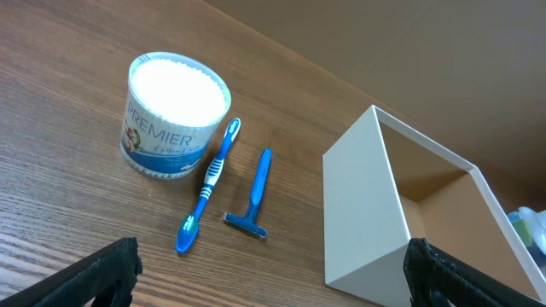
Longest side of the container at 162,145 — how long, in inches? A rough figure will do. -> 4 in
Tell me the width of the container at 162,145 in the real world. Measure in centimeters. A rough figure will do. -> 7 cm
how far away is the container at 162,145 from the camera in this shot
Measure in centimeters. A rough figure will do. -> 22 cm
